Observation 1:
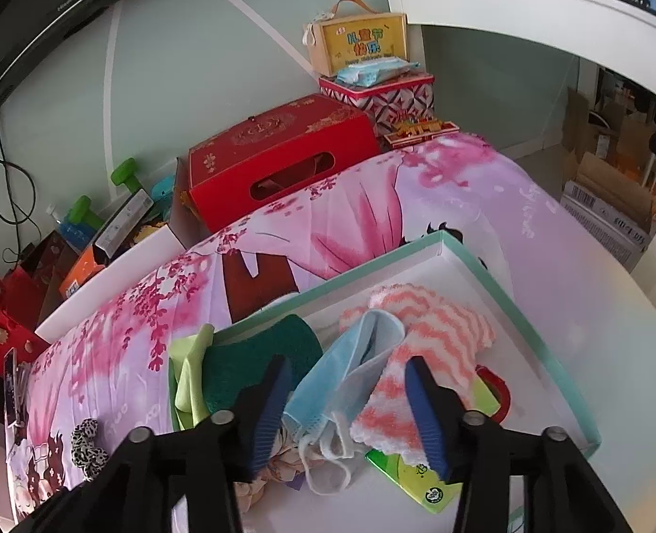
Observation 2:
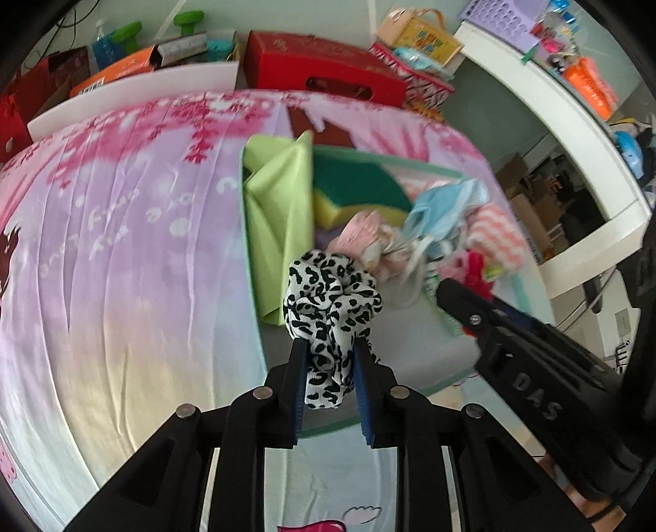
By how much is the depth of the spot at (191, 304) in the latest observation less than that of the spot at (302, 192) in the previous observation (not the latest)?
255 mm.
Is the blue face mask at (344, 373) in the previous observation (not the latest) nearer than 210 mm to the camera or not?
Yes.
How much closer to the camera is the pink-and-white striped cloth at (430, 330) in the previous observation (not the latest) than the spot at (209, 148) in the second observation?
73 mm.
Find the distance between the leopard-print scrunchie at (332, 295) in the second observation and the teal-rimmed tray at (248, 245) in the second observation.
Approximately 74 mm.
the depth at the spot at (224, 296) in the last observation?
Approximately 170 mm.
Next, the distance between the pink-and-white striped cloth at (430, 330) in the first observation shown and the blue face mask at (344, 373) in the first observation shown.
Approximately 52 mm.
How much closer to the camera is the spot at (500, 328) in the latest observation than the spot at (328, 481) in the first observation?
90 mm.
